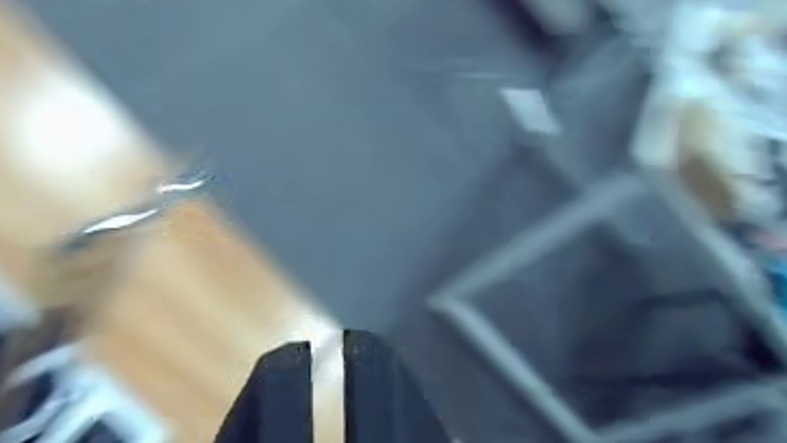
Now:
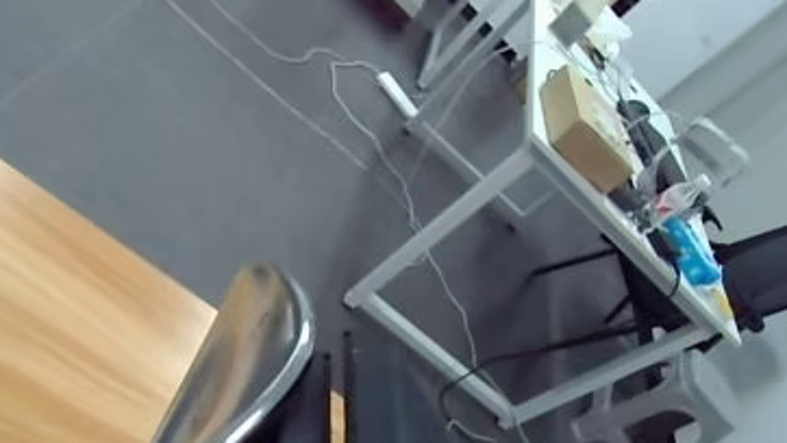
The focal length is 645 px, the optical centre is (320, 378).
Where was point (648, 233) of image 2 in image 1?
[754, 270]
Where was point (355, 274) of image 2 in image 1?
[442, 278]
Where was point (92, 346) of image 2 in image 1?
[147, 278]
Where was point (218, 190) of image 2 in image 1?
[322, 184]
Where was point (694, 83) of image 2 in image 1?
out of view
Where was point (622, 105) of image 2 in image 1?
[753, 138]
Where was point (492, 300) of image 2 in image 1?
[587, 326]
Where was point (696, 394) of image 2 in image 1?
out of view
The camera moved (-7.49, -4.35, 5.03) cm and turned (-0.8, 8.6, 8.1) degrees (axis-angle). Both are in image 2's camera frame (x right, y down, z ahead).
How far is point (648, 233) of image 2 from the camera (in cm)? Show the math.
Match in image 1: (754, 270)
Lens distortion: small
Corrected for the turn = (754, 270) rotated by (0.8, -8.6, -8.1) degrees = (609, 221)
Disparity in x = 609 - 648 = -39 px
Pixels from centre = 609 - 320 = 289 px
Depth = (focal length * move right - pixels from centre * move ahead) / disparity = (645 * (-7.49) - 289 * 5.03) / (-39) = (-4831.05 - 1453.67) / (-39) = -6284.72 / (-39) = 161.1 cm
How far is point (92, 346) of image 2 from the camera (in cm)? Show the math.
Match in image 1: (147, 278)
Lens distortion: small
Corrected for the turn = (147, 278) rotated by (0.8, -8.6, -8.1) degrees = (24, 297)
Disparity in x = 24 - 92 = -68 px
Pixels from centre = 24 - 320 = -296 px
Depth = (focal length * move right - pixels from centre * move ahead) / disparity = (645 * (-7.49) - (-296) * 5.03) / (-68) = (-4831.05 - (-1488.88)) / (-68) = -3342.17 / (-68) = 49.1 cm
